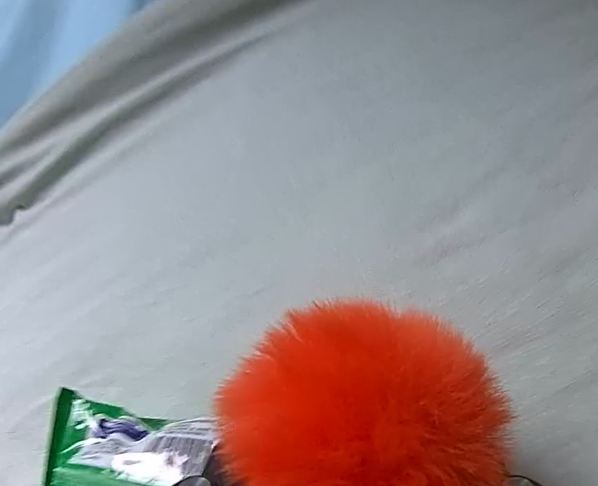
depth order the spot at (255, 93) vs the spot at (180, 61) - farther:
the spot at (180, 61)
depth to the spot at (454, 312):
158 millimetres
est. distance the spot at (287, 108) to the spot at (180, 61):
147 millimetres
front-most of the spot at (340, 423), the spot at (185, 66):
the spot at (340, 423)
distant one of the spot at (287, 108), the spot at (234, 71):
the spot at (234, 71)
